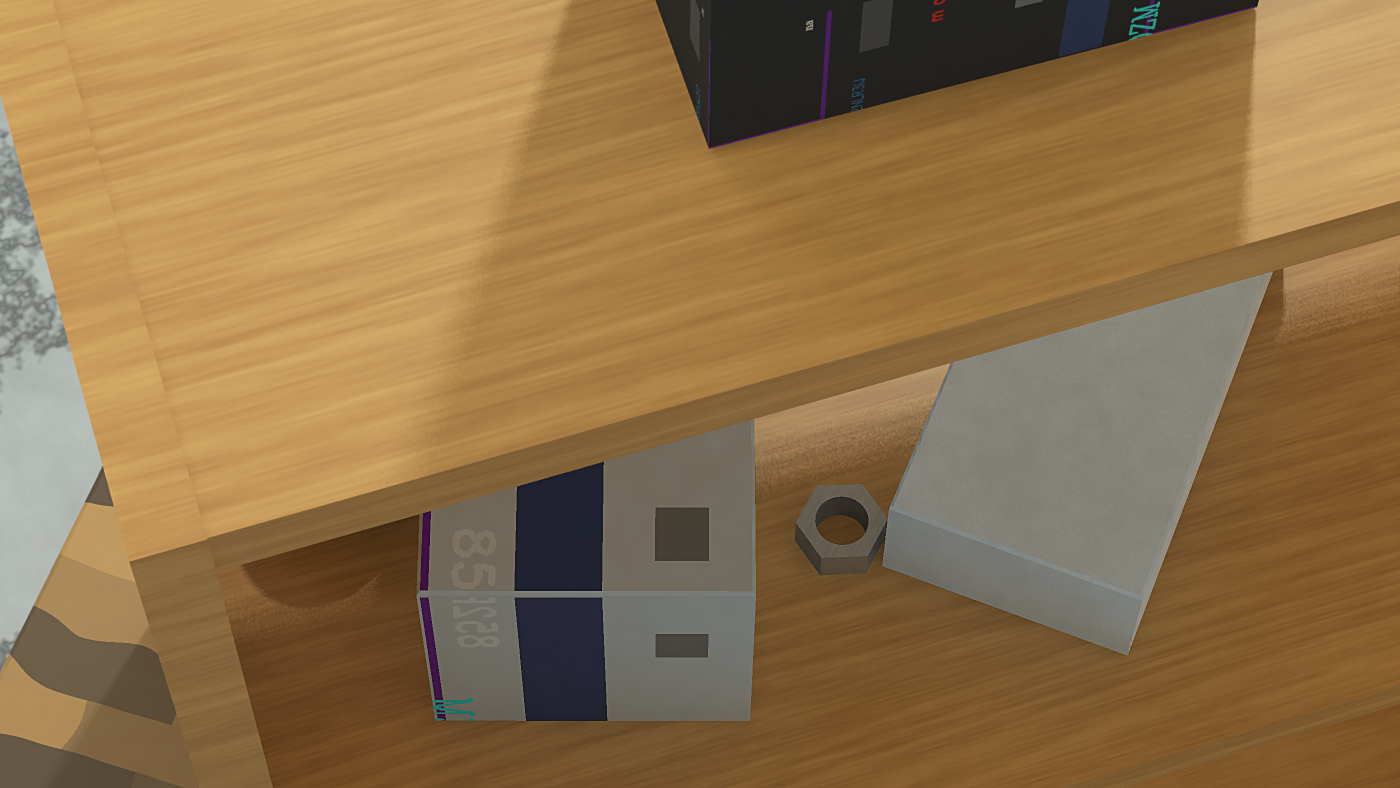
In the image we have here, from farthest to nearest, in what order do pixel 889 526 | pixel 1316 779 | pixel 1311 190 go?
pixel 1316 779, pixel 889 526, pixel 1311 190

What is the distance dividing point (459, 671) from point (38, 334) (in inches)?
49.24

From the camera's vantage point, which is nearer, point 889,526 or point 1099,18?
point 1099,18

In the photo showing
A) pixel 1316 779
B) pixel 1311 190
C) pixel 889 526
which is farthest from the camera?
pixel 1316 779

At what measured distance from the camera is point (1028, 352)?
874 mm

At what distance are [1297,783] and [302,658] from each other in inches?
15.02

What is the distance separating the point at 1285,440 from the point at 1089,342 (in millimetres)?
62

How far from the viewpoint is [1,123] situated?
210.8cm

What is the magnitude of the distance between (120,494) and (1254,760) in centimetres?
58.9

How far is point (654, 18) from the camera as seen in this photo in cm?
65.9

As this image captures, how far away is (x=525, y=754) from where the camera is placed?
86.0 centimetres

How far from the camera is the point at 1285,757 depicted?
3.706 feet

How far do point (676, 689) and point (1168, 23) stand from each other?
25.1cm

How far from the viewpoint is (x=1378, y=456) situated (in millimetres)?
898

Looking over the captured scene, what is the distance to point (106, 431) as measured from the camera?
619 mm

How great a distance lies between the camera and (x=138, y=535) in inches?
24.00

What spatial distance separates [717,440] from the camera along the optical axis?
81.8cm

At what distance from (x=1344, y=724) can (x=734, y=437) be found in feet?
1.253

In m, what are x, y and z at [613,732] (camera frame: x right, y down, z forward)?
(-0.020, 0.080, 0.863)

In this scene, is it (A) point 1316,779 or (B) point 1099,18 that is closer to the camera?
(B) point 1099,18

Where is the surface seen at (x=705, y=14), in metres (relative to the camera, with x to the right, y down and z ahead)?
(0.001, -0.064, 0.612)

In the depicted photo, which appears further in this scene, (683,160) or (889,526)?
(889,526)

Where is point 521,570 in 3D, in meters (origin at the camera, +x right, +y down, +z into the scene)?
(-0.039, 0.039, 0.803)
